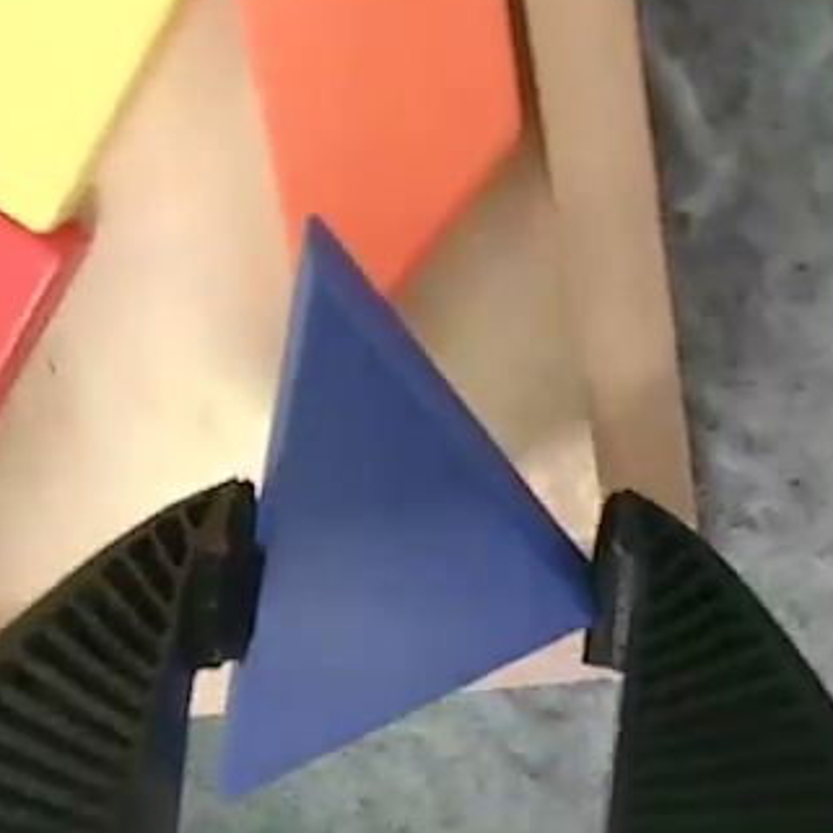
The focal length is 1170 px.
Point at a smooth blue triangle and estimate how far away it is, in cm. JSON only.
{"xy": [419, 564], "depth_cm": 11.0}
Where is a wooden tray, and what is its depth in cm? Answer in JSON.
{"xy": [538, 304], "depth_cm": 12.6}
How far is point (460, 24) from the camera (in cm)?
11.0
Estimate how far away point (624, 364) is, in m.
0.120
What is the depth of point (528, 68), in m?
0.117
